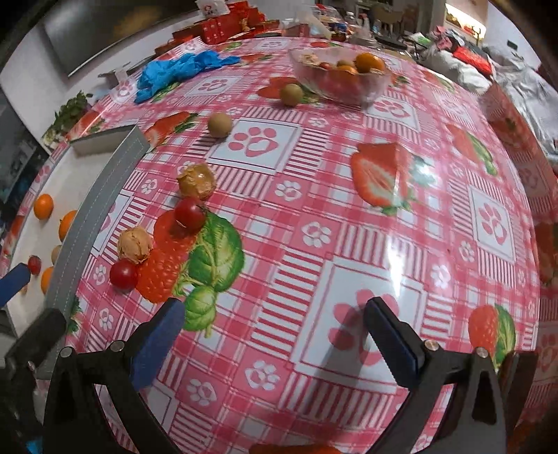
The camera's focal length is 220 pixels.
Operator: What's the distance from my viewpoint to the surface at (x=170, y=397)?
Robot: 99 mm
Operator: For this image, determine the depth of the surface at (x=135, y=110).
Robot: 267 mm
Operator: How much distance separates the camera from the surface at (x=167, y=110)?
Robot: 240 mm
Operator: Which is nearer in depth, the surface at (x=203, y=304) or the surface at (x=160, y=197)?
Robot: the surface at (x=203, y=304)
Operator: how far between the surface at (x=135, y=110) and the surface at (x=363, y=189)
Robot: 379 mm
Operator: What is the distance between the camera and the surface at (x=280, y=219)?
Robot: 145 mm
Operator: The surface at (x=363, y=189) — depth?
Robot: 150 mm
